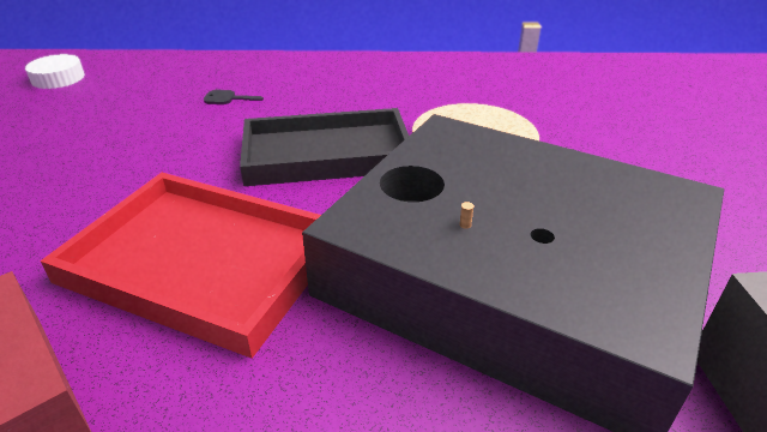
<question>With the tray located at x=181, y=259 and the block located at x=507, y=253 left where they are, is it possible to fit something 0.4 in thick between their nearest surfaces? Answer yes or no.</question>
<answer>no</answer>
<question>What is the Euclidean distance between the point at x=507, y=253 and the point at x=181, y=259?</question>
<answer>~7.4 in</answer>
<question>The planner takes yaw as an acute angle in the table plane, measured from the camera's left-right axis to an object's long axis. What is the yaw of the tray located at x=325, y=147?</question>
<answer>~9 deg</answer>
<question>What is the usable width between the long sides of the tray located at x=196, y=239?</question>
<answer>~3.4 in</answer>
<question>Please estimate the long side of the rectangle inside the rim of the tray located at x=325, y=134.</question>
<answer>~4.5 in</answer>
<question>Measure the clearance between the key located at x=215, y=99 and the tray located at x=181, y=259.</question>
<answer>~5.4 in</answer>
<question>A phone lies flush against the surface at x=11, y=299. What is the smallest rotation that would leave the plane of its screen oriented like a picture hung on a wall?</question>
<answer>~90 deg</answer>
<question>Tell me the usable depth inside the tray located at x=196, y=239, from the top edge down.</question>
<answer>~0.5 in</answer>
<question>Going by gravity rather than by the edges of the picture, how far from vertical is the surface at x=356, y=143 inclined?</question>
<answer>~90 deg</answer>
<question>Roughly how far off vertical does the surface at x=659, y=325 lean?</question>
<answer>~90 deg</answer>
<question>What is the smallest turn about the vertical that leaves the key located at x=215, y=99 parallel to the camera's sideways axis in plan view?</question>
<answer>~5 deg</answer>
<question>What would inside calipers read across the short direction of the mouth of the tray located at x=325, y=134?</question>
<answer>~2.5 in</answer>
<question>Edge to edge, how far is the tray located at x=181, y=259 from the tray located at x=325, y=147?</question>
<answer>~1.1 in</answer>
